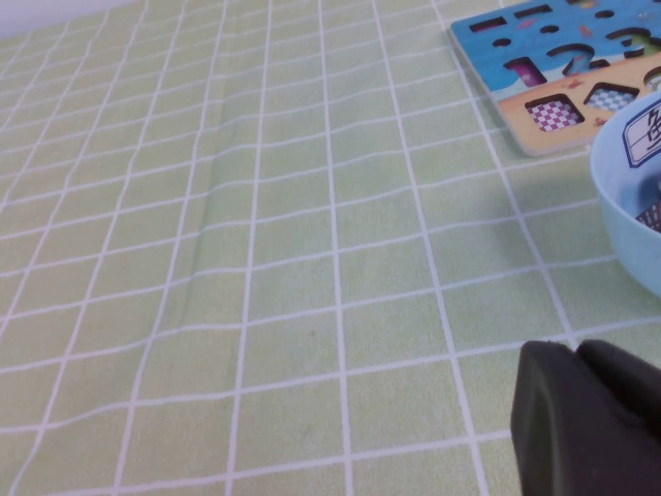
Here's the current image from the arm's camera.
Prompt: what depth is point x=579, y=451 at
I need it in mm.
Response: From where the picture was taken, point x=579, y=451 is about 79 mm away.

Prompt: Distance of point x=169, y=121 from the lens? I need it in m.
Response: In camera coordinates, point x=169, y=121 has a depth of 0.539 m.

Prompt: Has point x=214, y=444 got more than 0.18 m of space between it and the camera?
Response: yes

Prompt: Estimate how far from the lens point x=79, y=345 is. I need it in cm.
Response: From the viewpoint of this photo, point x=79, y=345 is 36.5 cm away.

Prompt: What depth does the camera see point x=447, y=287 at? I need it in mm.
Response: Measured from the camera, point x=447, y=287 is 320 mm away.

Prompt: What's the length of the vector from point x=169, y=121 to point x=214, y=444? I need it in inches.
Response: As the crow flies, point x=169, y=121 to point x=214, y=444 is 13.1 in.

